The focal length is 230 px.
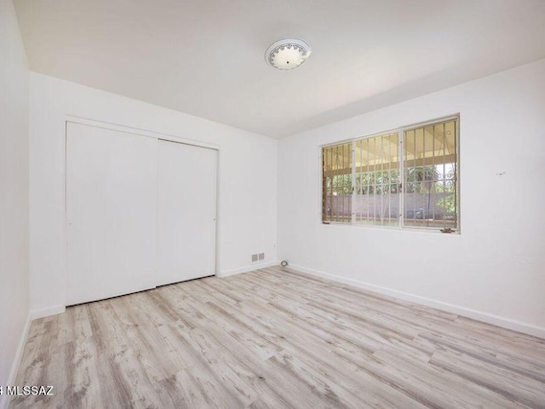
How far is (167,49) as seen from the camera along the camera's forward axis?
81.6 inches

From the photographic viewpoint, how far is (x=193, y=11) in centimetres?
168

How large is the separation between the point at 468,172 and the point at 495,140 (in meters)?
0.39

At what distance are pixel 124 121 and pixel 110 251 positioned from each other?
5.66ft

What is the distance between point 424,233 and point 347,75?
7.01 ft

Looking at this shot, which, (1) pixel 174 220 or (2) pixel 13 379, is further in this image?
(1) pixel 174 220

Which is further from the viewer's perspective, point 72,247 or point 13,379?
point 72,247

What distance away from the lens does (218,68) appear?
92.8 inches

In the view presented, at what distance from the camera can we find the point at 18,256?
6.16 ft

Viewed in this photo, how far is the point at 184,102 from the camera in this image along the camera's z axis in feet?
10.4

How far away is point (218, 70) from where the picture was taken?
2.39 m

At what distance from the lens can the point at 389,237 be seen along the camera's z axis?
126 inches

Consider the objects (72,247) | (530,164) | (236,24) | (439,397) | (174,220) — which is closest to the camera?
(439,397)

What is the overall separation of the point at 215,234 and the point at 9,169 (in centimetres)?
267

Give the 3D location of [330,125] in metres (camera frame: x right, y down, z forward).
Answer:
(1.02, -1.37, 3.96)

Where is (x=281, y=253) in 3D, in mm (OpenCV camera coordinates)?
(179, 1028, 4778)

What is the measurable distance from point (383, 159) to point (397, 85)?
104cm

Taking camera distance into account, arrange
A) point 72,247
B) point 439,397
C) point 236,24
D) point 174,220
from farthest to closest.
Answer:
point 174,220 > point 72,247 > point 236,24 > point 439,397

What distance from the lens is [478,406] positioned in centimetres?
143

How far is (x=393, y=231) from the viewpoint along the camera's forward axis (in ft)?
10.4

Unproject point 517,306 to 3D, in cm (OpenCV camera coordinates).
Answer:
(246, 103, 229)

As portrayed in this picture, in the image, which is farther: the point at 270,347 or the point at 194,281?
the point at 194,281

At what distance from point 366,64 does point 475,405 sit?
9.25 feet
